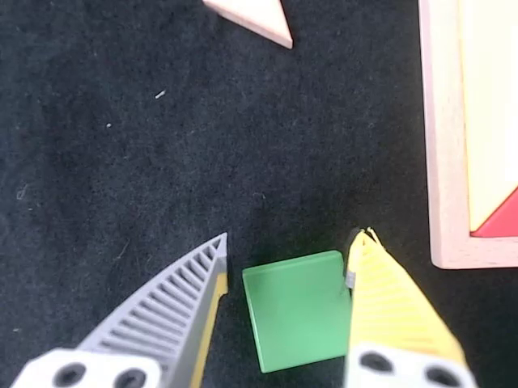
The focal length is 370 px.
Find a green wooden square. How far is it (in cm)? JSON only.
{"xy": [297, 306], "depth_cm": 12.4}
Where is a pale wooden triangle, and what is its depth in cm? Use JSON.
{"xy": [250, 15], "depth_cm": 12.5}
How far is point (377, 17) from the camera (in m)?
0.13
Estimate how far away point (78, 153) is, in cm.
13.6
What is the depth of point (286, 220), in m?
0.13
